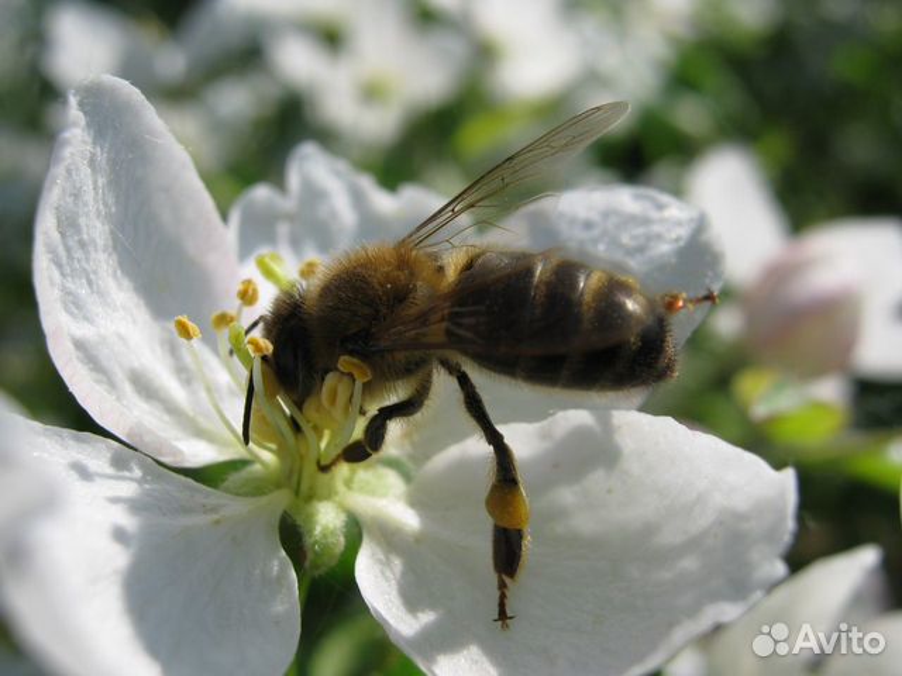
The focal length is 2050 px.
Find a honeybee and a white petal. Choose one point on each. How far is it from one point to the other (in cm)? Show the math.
Honeybee: at (472, 326), depth ≈ 5.8 cm
White petal: at (133, 275), depth ≈ 6.5 cm
Difference across the image ≈ 1.1 cm
Depth difference = 6.5 - 5.8 = 0.7 cm
Distance = √(difference across the image² + depth difference²) = √(1.1² + 0.7²) = 1.3 cm
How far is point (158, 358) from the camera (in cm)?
6.6
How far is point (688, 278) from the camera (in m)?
0.07
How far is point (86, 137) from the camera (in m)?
0.06
